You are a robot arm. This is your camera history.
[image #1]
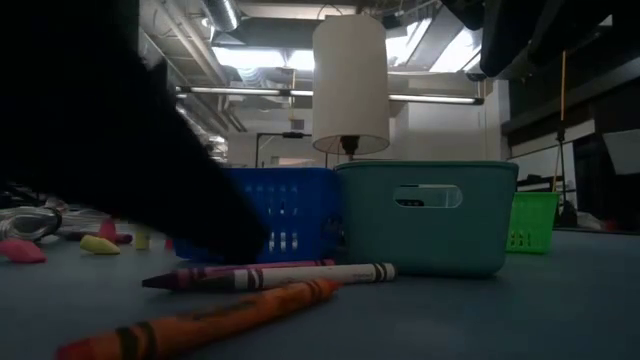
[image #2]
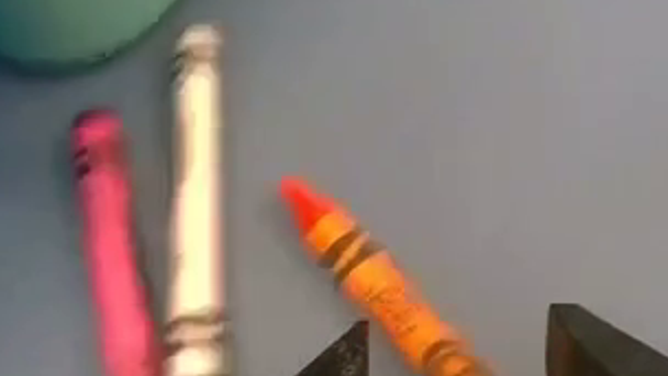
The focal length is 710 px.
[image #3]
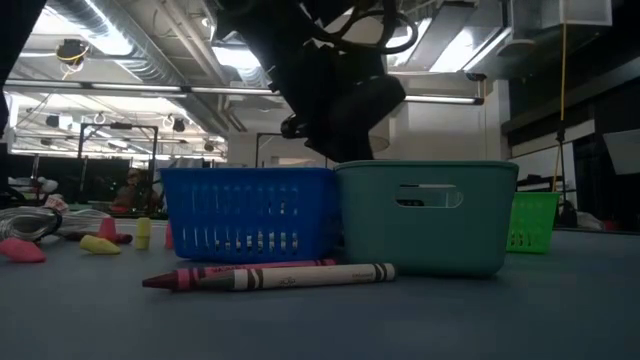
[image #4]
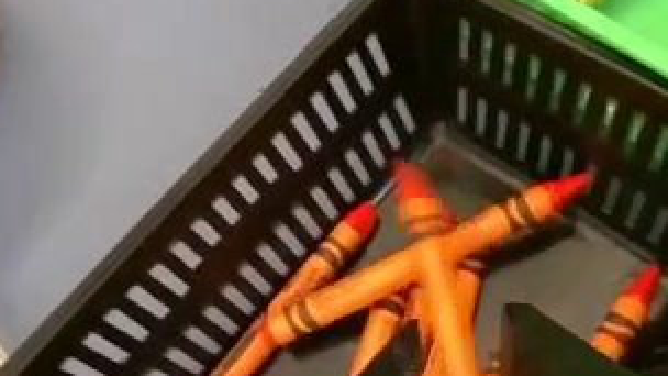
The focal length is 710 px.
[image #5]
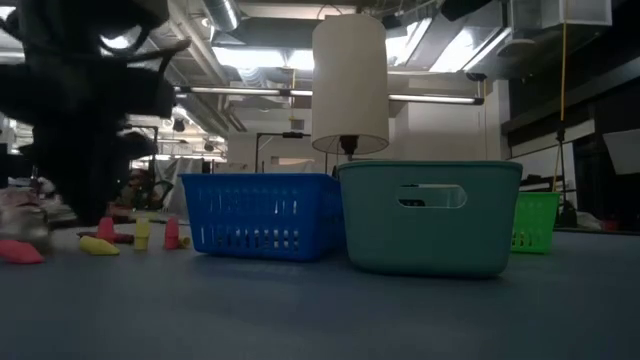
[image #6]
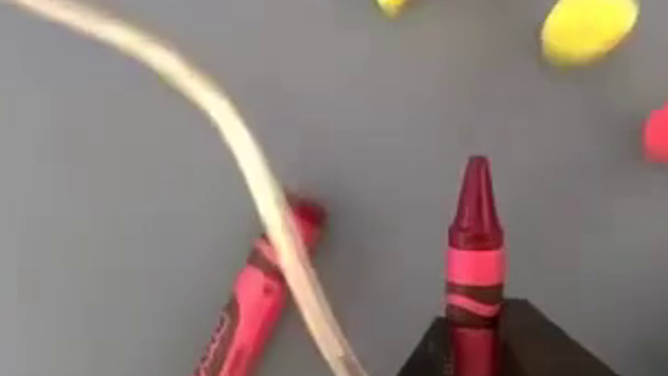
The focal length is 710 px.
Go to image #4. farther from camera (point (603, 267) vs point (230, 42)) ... point (230, 42)
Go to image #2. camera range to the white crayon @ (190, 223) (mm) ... 131
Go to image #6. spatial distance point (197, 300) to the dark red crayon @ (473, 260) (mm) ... 54
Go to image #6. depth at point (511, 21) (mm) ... 123
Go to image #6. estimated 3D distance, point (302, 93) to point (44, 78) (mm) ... 45
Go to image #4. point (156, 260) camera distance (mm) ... 162
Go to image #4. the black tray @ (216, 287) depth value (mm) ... 179
